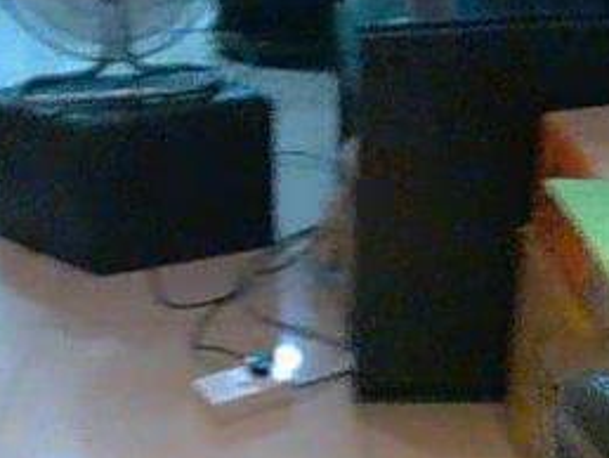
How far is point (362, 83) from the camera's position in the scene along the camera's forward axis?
1.136m

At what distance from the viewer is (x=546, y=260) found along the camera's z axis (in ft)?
3.645

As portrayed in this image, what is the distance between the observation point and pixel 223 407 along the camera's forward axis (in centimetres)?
131.1

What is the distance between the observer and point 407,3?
1222mm

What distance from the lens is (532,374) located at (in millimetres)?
1186
